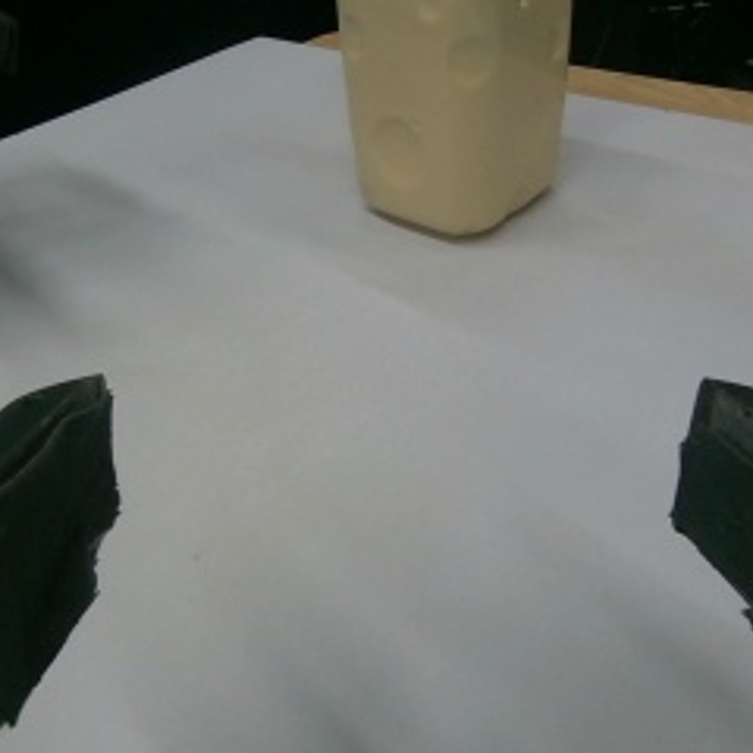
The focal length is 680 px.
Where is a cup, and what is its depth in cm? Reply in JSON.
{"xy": [459, 101], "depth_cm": 27.6}
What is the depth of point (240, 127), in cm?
47.7
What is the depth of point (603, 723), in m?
0.158
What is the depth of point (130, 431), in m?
0.258
